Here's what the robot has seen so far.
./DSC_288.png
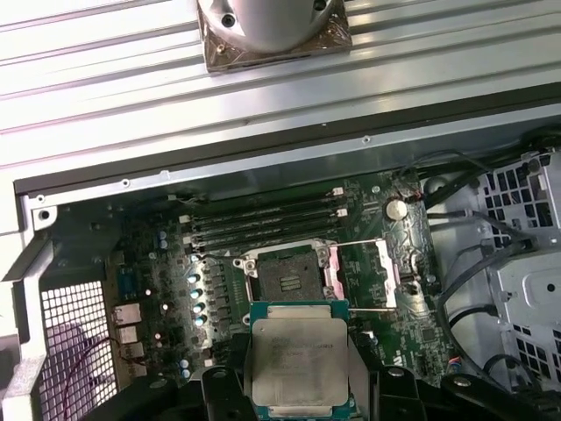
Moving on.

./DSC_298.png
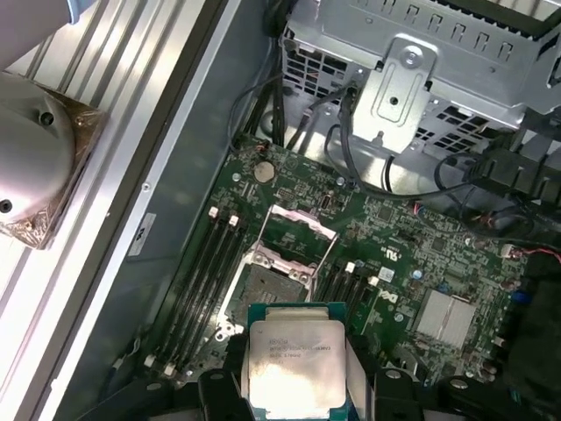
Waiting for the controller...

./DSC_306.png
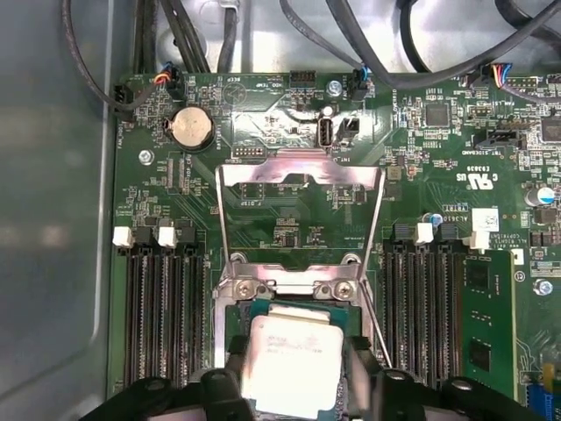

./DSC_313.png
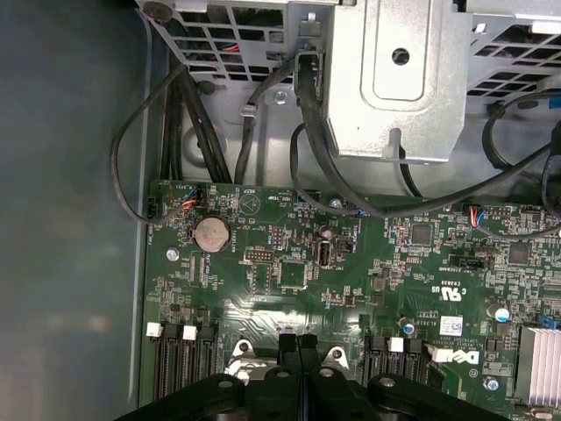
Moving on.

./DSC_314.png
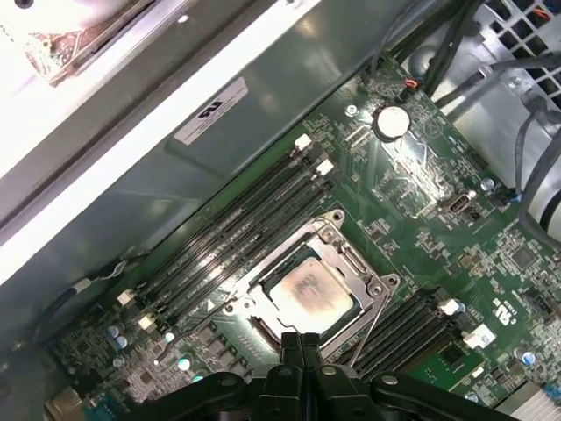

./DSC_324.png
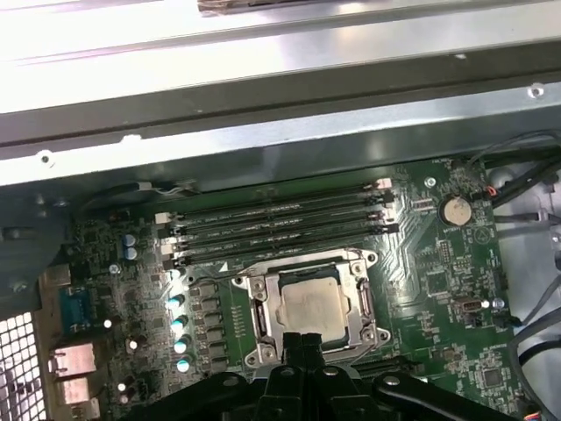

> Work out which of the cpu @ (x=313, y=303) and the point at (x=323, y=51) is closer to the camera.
The cpu @ (x=313, y=303).
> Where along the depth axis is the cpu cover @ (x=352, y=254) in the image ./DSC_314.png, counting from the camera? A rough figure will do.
0.22 meters.
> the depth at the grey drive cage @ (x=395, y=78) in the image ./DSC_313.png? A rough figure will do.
0.12 meters.
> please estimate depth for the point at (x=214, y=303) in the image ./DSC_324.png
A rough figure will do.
0.23 meters.
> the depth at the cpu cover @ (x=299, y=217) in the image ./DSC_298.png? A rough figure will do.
0.29 meters.
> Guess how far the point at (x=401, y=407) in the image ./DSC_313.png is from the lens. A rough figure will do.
0.10 meters.
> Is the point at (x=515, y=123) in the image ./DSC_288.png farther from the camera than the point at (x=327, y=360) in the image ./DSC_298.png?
Yep.
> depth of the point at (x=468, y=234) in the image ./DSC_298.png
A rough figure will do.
0.33 meters.
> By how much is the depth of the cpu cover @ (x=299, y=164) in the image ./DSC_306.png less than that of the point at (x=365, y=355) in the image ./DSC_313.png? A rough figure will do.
0.03 meters.
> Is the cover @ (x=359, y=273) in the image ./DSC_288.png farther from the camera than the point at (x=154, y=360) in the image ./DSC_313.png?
Yep.
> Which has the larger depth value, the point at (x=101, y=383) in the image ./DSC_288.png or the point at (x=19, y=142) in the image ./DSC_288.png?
The point at (x=19, y=142) in the image ./DSC_288.png.
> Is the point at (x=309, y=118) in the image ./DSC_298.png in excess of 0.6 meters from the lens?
Nope.
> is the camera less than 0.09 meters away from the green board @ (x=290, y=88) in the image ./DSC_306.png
Nope.
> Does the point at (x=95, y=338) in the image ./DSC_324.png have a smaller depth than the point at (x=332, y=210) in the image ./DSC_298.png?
Yep.
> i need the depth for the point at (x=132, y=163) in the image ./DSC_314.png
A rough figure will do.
0.08 meters.
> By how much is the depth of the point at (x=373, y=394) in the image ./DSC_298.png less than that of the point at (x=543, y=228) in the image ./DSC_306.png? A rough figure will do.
0.07 meters.
